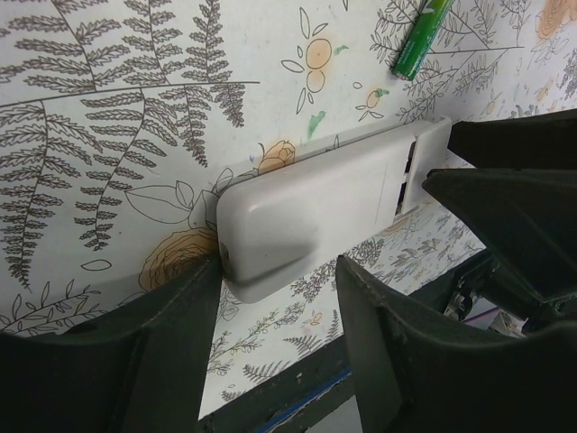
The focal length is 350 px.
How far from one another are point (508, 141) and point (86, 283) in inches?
8.41

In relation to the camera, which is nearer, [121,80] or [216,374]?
[121,80]

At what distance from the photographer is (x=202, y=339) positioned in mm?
113

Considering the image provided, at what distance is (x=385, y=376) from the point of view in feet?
0.255

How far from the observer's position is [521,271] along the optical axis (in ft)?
0.576

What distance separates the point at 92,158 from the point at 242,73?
54mm

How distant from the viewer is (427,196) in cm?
21.0

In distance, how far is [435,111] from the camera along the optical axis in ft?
0.662

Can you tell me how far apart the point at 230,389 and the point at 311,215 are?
0.127 meters

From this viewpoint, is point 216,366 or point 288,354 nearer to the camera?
point 216,366

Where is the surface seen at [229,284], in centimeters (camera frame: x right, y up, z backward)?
(-2.1, -2.6, -14.3)

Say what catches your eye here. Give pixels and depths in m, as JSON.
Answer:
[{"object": "remote", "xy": [325, 207], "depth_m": 0.149}]

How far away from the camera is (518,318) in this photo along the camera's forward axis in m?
0.408

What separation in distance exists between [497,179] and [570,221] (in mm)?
35

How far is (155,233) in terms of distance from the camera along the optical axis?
126 millimetres

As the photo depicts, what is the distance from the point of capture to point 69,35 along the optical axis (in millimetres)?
85

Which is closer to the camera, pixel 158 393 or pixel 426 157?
pixel 158 393

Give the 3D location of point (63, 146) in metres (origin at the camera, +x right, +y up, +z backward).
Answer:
(-0.059, 0.020, -0.095)
